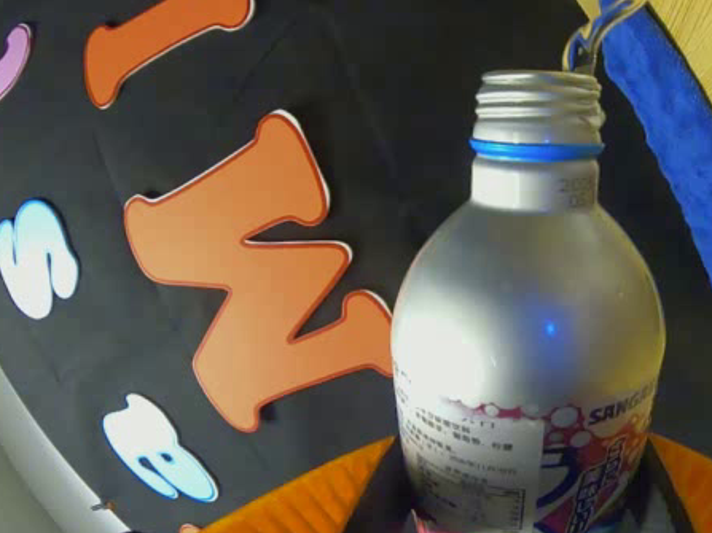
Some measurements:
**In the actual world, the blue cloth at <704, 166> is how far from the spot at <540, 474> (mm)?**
260

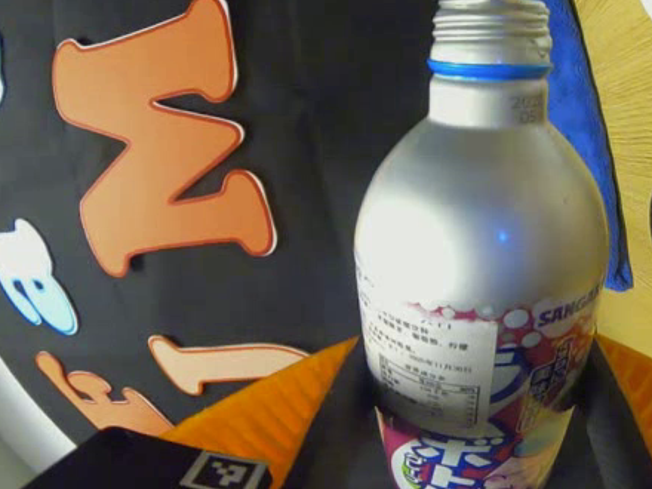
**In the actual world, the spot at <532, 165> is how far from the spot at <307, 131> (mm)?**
331

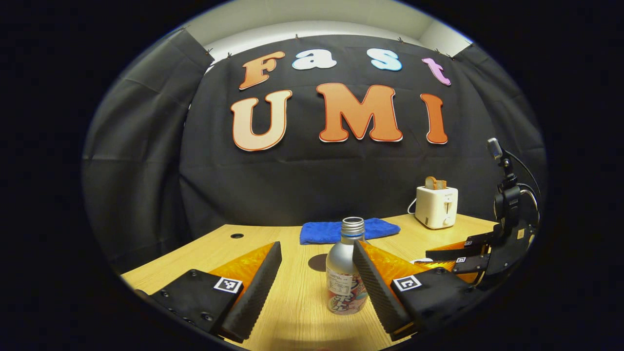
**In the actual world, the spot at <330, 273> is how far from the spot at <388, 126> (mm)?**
467

